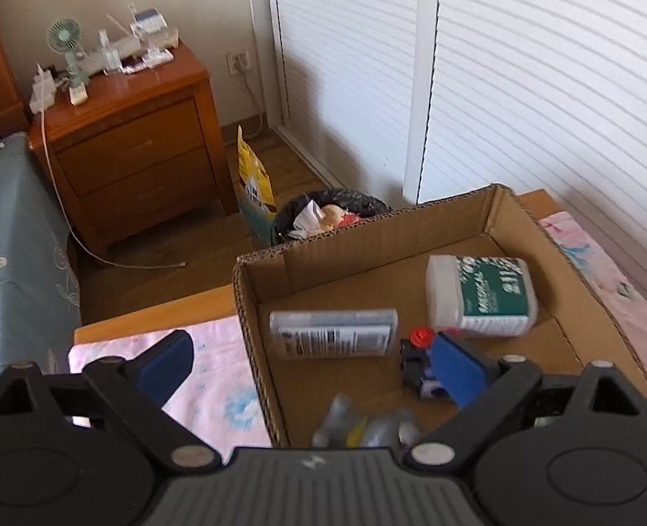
**Which one's further back, the surface at column 281, row 64 or the surface at column 493, row 124?**
the surface at column 281, row 64

**quick q: the surface at column 632, row 24 under 5 inches from the cam? True or false?**
false

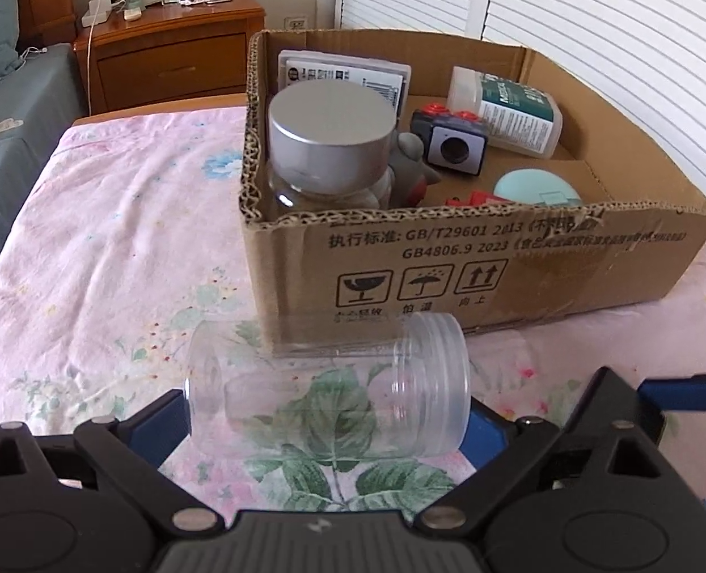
**Which one's further back, the surface at column 190, row 131 or the surface at column 3, row 30?**
the surface at column 3, row 30

**quick q: the surface at column 453, row 223 under 10 inches from the cam? True or false?**
true

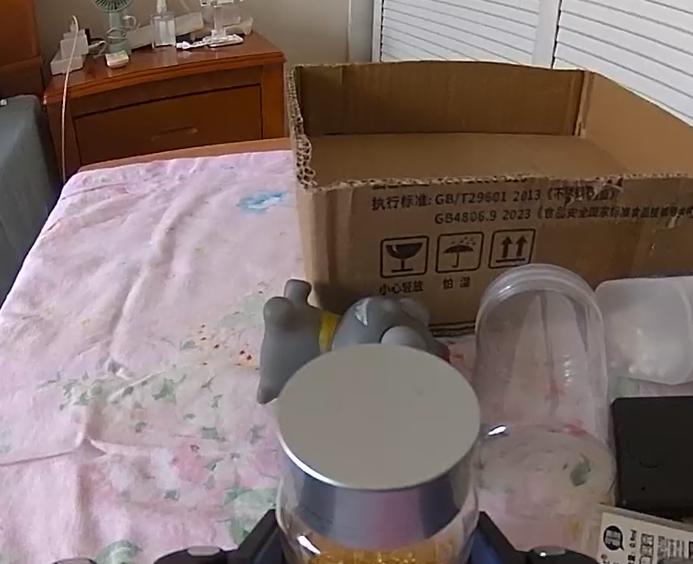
**Which one's further back, the surface at column 690, row 219 or the surface at column 84, row 54?**
the surface at column 84, row 54

**quick q: the surface at column 662, row 43 under 16 inches from the cam? True or false?**
false

